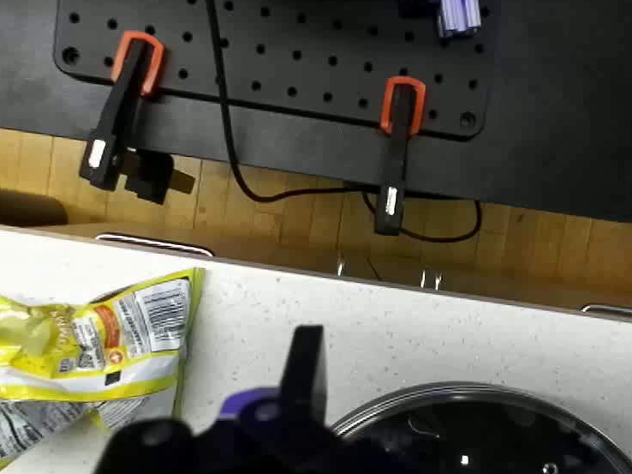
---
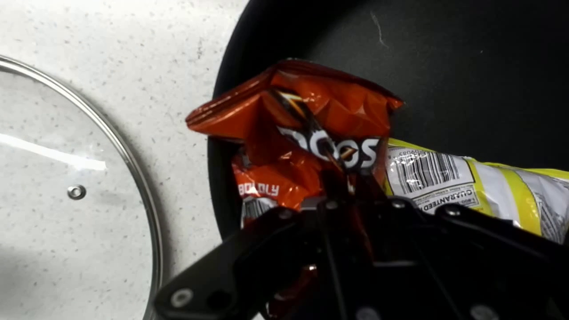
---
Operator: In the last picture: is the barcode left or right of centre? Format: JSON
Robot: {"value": "right"}
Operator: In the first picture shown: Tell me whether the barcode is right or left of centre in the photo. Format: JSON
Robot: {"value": "left"}
